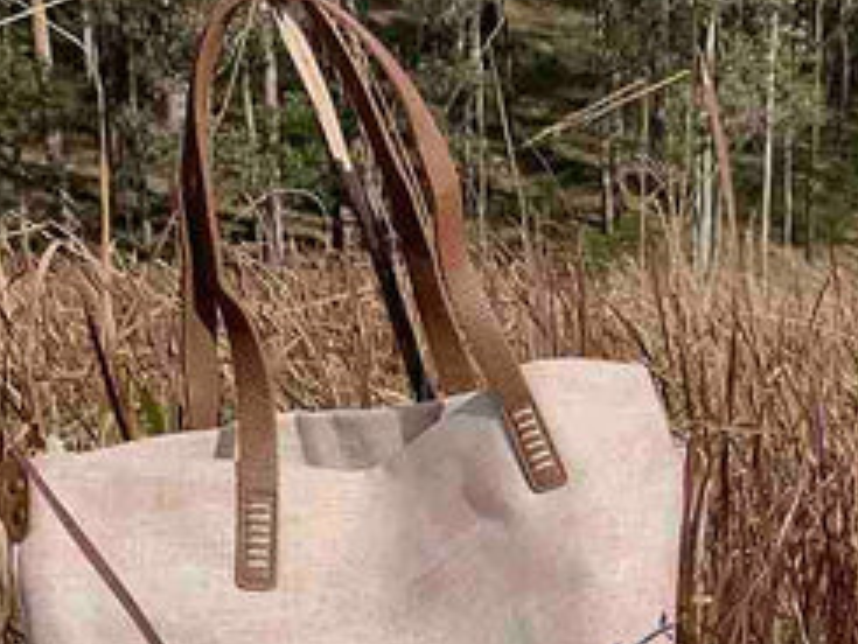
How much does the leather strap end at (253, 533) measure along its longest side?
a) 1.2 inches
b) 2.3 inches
b
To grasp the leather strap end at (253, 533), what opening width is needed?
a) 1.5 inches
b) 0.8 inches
b
